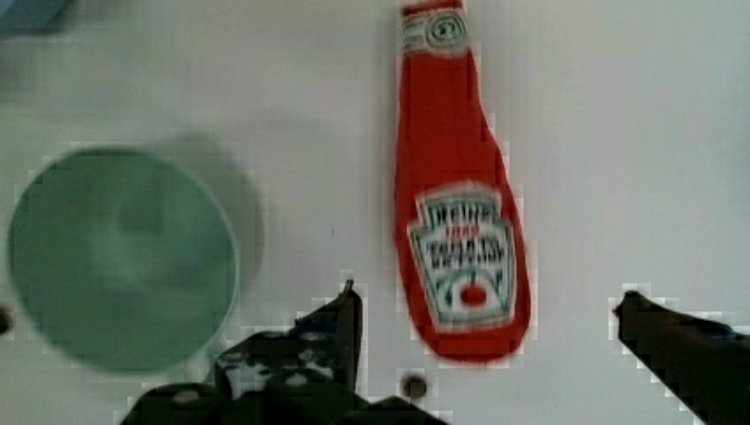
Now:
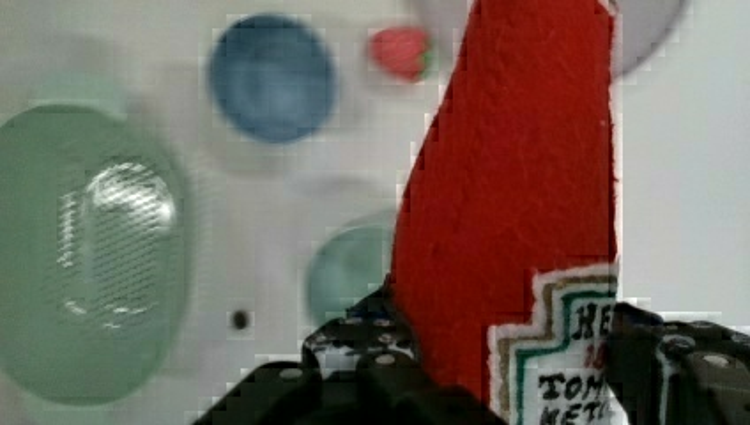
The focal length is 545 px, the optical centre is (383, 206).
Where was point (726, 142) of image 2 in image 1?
out of view
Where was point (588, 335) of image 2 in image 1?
moved
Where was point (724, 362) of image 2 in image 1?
on the gripper
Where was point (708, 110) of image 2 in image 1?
out of view
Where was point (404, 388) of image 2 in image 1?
on the gripper
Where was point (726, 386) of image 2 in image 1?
on the gripper
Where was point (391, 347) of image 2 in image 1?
on the gripper
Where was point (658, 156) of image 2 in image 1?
out of view
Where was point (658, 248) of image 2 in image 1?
out of view
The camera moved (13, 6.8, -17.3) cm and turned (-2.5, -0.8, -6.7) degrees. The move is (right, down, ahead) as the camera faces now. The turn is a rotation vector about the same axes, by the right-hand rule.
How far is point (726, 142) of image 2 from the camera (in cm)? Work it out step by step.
In image 1: out of view, so can't triangulate
Depth by eye ≈ 51.9 cm
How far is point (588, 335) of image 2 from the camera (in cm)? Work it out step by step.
In image 1: it moved, so can't triangulate
Depth by eye ≈ 14.2 cm
